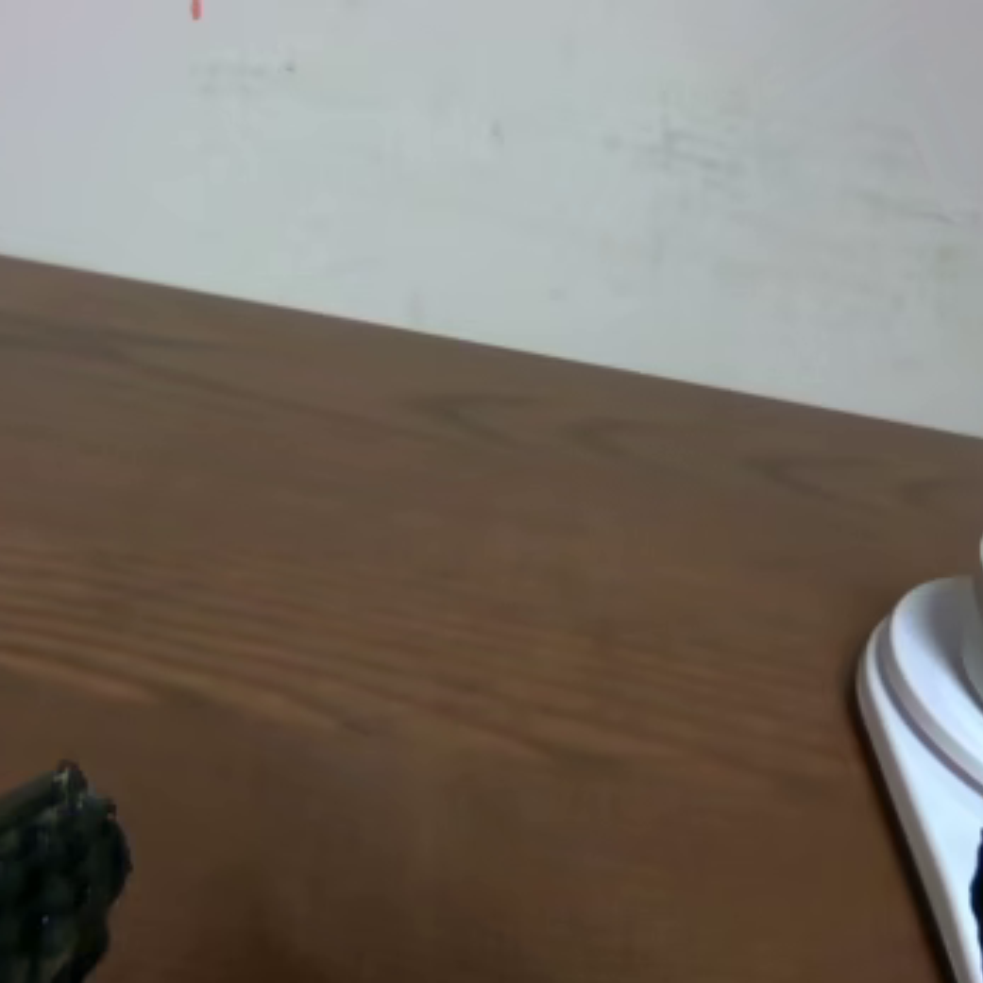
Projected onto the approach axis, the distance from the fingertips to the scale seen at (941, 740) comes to 0.18 m.
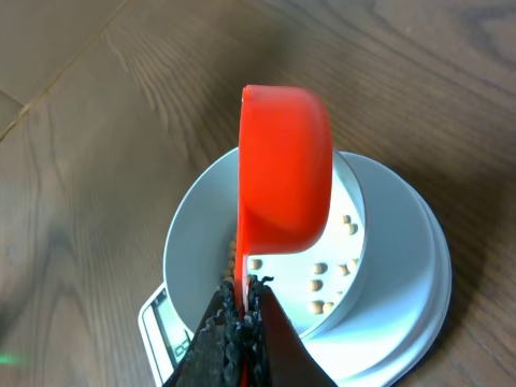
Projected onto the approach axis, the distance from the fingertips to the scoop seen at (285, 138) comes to 0.03 m.
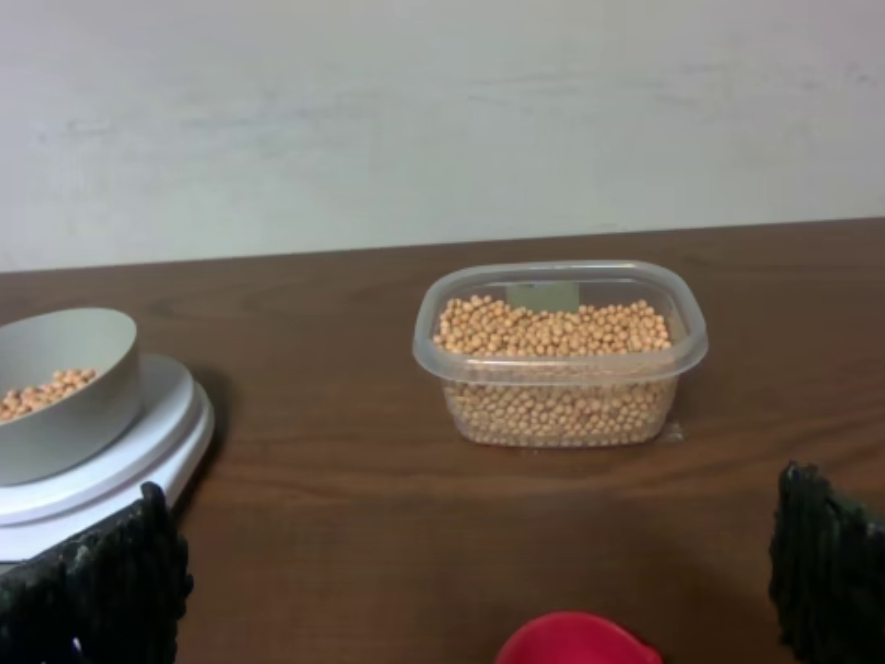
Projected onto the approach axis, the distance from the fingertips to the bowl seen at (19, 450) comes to 0.16 m.
